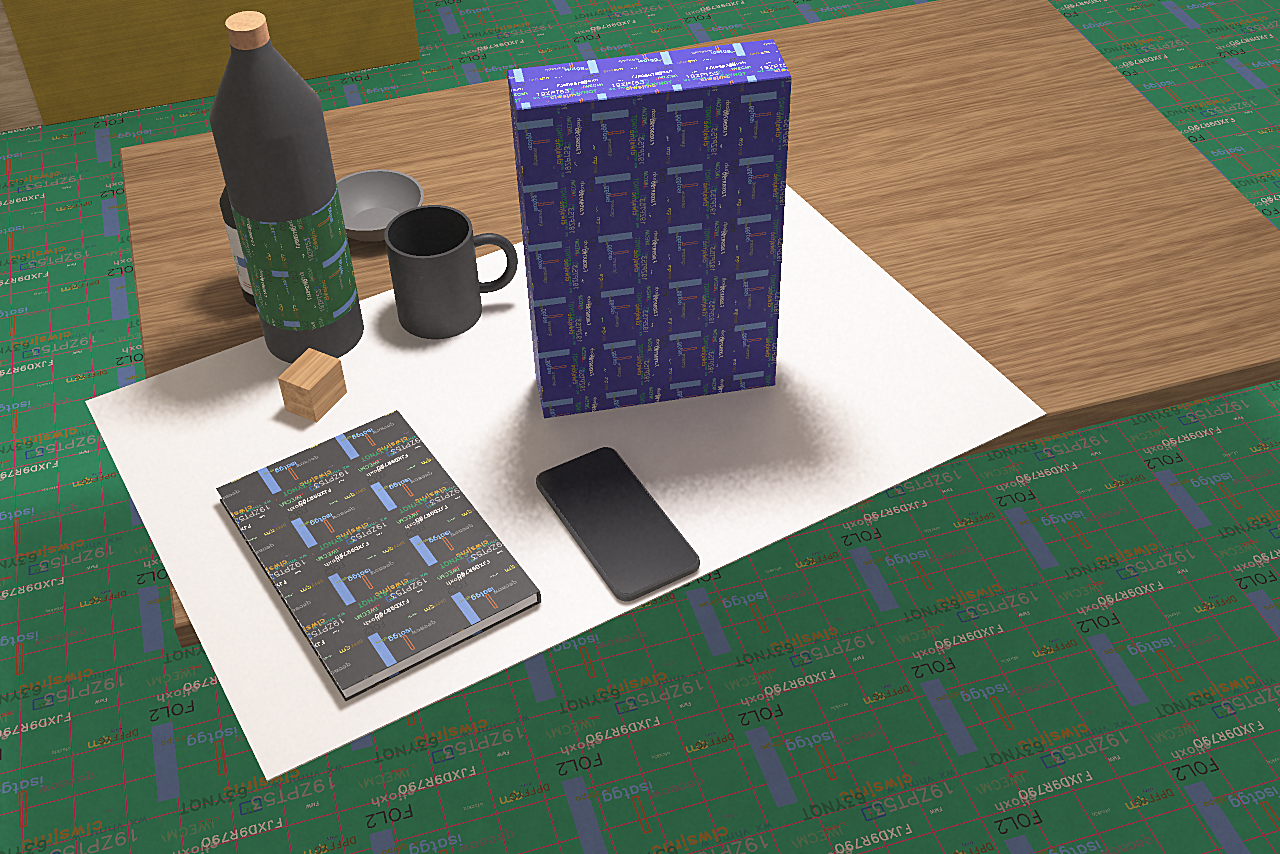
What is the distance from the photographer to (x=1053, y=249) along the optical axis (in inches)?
57.20

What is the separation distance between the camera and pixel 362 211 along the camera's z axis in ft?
4.964

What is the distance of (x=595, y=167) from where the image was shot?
44.69 inches

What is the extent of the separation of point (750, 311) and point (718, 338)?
36mm

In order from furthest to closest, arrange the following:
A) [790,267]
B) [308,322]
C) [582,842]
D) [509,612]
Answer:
[582,842]
[790,267]
[308,322]
[509,612]

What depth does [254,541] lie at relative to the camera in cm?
119.0

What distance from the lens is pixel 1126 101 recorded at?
64.16 inches

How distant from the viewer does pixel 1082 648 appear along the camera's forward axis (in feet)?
6.497

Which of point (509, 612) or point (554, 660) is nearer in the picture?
point (509, 612)

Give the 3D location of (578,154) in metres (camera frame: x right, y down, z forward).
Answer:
(-0.045, -0.198, 1.125)

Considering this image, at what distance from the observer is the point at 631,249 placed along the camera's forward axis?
1.194m

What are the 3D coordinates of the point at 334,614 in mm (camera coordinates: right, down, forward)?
(-225, 138, 1137)

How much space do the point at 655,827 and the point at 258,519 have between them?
786 mm

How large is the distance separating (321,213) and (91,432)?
1197mm

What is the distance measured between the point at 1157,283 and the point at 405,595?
745 millimetres

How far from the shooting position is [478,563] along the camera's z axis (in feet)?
3.837

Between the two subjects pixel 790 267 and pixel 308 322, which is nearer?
pixel 308 322
